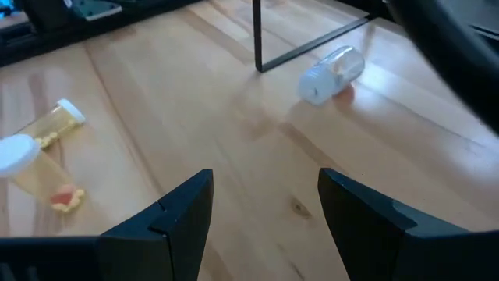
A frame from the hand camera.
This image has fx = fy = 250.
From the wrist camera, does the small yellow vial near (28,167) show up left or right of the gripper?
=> left
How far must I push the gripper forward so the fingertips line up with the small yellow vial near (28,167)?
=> 35 mm
